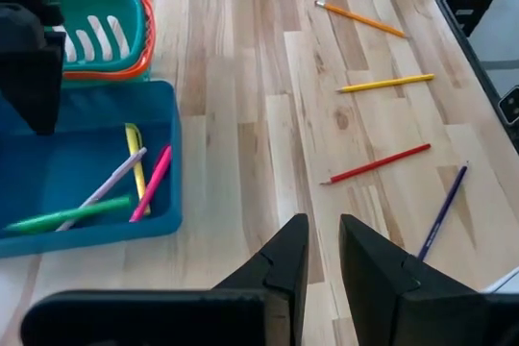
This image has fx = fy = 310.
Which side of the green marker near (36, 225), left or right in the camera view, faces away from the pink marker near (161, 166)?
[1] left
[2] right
[1] left
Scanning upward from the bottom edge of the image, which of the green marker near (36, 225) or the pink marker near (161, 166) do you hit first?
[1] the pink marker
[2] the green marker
[2] the green marker
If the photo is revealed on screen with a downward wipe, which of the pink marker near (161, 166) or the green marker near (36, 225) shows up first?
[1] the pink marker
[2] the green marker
[1] the pink marker
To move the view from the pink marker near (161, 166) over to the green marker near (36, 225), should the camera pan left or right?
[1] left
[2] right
[1] left
